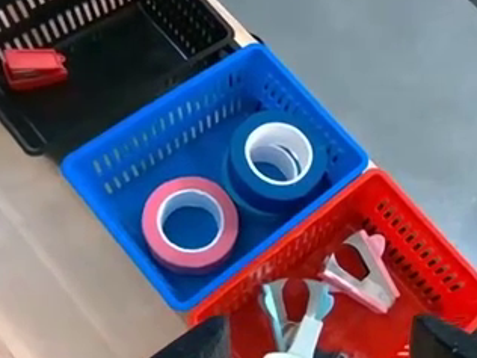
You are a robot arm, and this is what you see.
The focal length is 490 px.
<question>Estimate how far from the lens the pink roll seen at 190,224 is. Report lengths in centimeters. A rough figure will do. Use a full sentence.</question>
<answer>Looking through the camera, the pink roll seen at 190,224 is about 33 cm away.</answer>
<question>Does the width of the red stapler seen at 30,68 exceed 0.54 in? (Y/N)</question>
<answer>Y</answer>
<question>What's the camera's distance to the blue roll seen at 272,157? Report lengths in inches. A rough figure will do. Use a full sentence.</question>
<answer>From the viewpoint of this photo, the blue roll seen at 272,157 is 13 in away.</answer>
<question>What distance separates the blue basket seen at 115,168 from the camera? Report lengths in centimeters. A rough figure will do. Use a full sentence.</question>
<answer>The blue basket seen at 115,168 has a depth from the camera of 31 cm.</answer>
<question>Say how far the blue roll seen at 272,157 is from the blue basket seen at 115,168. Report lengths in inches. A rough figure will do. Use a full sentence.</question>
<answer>distance from the blue roll seen at 272,157 to the blue basket seen at 115,168 is roughly 4 in</answer>
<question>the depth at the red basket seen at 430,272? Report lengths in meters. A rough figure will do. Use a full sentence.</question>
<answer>From the lens, the red basket seen at 430,272 is about 0.32 m away.</answer>
